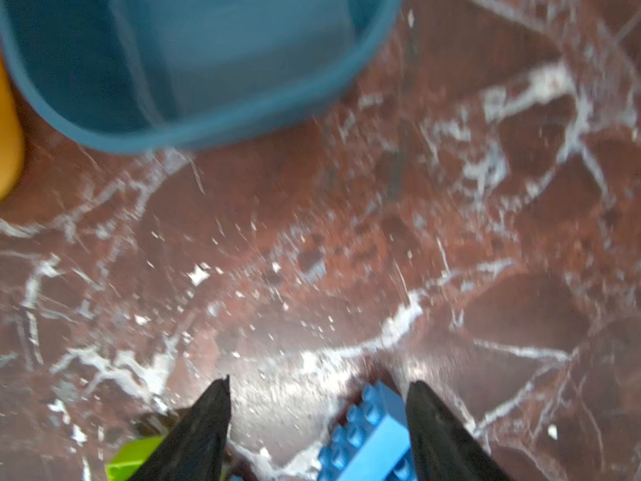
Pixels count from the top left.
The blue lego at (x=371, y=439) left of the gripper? no
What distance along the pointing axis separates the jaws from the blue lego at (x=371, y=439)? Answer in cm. 2.8
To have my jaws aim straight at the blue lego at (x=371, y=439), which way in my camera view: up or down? down
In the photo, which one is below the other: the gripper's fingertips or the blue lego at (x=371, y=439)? the blue lego at (x=371, y=439)
